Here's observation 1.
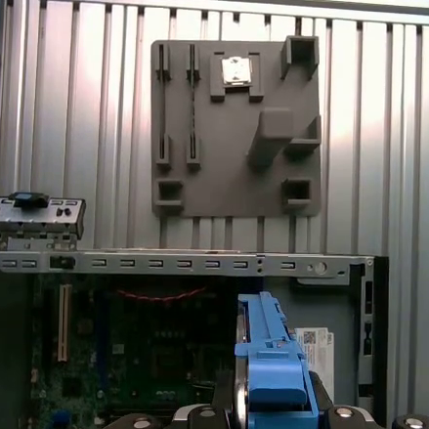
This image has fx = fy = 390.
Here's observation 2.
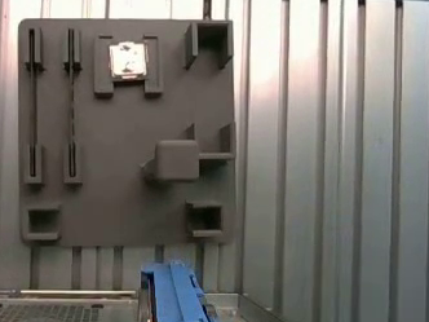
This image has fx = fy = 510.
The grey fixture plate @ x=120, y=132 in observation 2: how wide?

7.9 in.

